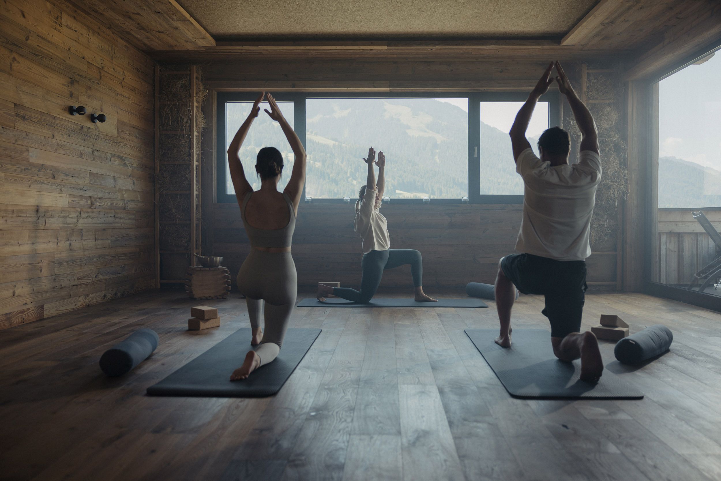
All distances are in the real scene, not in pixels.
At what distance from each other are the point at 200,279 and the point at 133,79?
2.48 m

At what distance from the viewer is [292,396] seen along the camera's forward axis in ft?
6.77

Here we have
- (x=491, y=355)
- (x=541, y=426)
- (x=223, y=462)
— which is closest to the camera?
(x=223, y=462)

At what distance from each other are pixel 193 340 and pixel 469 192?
4.04m

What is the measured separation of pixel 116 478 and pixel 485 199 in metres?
5.30

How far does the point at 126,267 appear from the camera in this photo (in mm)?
5137

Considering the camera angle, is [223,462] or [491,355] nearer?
[223,462]

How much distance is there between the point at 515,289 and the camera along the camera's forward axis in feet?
10.6

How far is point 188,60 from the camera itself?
578 cm

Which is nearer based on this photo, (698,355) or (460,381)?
(460,381)

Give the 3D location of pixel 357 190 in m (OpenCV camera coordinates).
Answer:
(-0.04, -0.66, 6.04)

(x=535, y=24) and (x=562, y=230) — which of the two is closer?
(x=562, y=230)

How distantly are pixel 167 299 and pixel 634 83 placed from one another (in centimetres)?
601

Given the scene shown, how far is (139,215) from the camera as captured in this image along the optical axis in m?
5.41

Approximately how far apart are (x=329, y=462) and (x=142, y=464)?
590 mm

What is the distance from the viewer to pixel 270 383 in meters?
2.20

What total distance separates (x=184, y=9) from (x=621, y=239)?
5.61 meters

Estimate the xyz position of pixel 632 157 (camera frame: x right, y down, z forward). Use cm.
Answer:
(333, -101, 560)

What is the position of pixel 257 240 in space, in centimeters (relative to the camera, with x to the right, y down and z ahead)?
(-56, 0, 252)

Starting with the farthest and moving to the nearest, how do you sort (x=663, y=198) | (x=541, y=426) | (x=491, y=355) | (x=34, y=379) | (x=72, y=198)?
(x=663, y=198) → (x=72, y=198) → (x=491, y=355) → (x=34, y=379) → (x=541, y=426)

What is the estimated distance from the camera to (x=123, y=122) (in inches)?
200

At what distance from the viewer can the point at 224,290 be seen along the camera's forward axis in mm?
5051

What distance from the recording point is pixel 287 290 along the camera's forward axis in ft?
8.16
